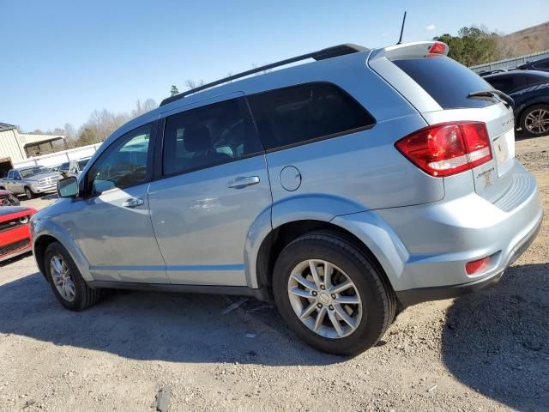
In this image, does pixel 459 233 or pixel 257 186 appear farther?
pixel 257 186

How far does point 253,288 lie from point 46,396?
172 centimetres

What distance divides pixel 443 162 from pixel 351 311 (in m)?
1.14

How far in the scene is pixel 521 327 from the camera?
2951 millimetres

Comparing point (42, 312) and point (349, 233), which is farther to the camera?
point (42, 312)

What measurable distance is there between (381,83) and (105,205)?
8.64 ft

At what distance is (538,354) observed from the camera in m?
2.65

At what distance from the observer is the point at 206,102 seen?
343 cm

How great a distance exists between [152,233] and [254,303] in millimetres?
1174

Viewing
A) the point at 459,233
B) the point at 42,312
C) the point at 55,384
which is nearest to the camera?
the point at 459,233

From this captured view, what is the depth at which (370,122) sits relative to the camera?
2.65m

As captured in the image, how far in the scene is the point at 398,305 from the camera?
10.5 feet

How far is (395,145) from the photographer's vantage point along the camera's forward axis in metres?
2.53

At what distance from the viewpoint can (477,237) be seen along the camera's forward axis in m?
2.46

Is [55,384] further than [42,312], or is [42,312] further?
[42,312]

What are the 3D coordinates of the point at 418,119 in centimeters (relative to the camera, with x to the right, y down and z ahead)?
(81, -49, 251)

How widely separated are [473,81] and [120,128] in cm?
302

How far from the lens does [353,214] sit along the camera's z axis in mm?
2686

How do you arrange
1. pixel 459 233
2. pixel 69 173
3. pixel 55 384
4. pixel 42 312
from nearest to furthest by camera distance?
pixel 459 233
pixel 55 384
pixel 42 312
pixel 69 173

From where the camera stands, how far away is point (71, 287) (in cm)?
480

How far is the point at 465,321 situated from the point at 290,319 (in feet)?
4.09

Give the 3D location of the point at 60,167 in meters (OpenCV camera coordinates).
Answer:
(-12.65, -2.26, 26.27)

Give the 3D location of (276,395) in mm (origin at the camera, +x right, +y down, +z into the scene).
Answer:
(13, 1186, 2785)
